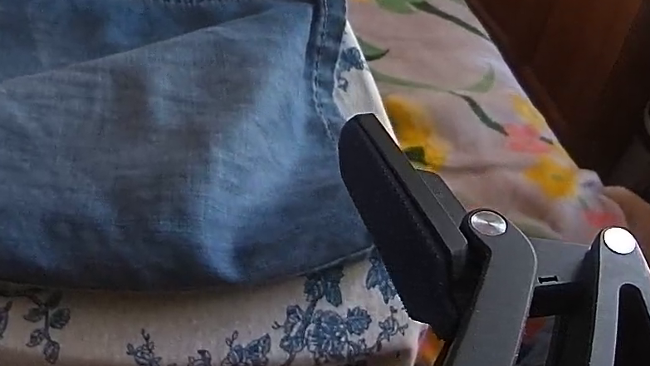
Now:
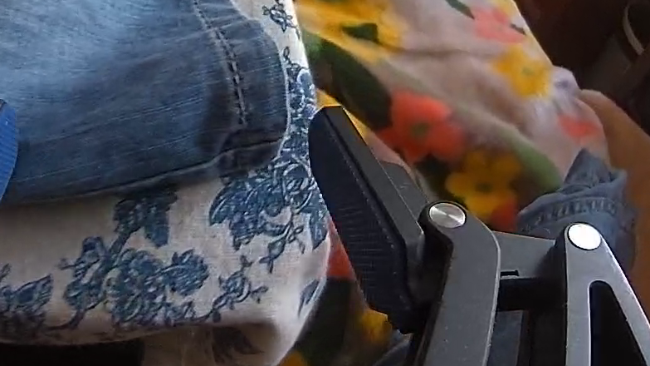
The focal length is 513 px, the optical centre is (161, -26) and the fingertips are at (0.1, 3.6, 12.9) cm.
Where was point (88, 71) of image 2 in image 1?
[279, 194]
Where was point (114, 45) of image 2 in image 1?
[290, 175]
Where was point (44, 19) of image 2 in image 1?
[252, 160]
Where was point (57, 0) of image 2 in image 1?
[259, 146]
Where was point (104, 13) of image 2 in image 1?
[279, 154]
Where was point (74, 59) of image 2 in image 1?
[267, 187]
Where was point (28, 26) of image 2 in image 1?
[244, 165]
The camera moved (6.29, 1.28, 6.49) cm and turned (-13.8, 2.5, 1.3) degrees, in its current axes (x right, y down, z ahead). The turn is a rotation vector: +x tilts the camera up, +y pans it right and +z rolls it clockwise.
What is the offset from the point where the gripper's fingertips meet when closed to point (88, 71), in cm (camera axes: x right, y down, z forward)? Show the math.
Match in image 1: (279, 194)
Lens distortion: too large to triangulate
Estimated depth ≈ 14.1 cm
Right of the camera = (x - centre x) × depth / focal length = (88 - 161) × 14.1 / 513 = -2.0 cm
Down from the camera = (y - centre y) × depth / focal length = (71 - (-26)) × 14.1 / 513 = 2.7 cm
Offset = (right, down, depth) - fingertips = (-2.0, 2.7, 14.1) - (0.1, 3.6, 12.9) = (-2.1, -0.9, 1.2) cm
Between the fingers? maybe
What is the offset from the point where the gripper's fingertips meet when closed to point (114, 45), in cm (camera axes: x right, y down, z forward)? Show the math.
Match in image 1: (290, 175)
Lens distortion: too large to triangulate
Estimated depth ≈ 15.3 cm
Right of the camera = (x - centre x) × depth / focal length = (114 - 161) × 15.3 / 513 = -1.4 cm
Down from the camera = (y - centre y) × depth / focal length = (45 - (-26)) × 15.3 / 513 = 2.1 cm
Offset = (right, down, depth) - fingertips = (-1.4, 2.1, 15.3) - (0.1, 3.6, 12.9) = (-1.5, -1.5, 2.4) cm
Between the fingers? no
